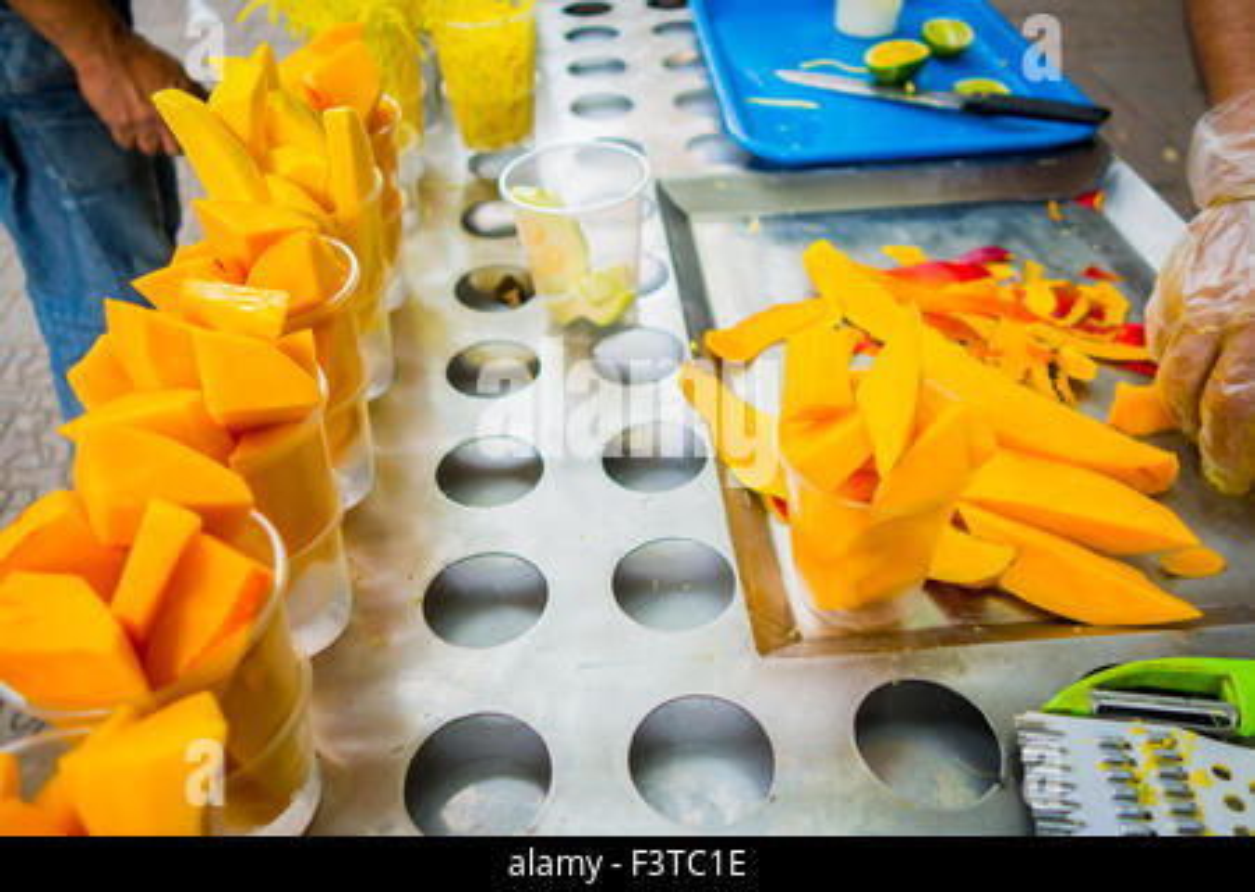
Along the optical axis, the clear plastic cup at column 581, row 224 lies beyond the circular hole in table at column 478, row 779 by 6.4 inches.
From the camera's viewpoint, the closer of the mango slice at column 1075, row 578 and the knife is the mango slice.
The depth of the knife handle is 34.0 inches.
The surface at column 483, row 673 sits 21.7 inches from the camera.
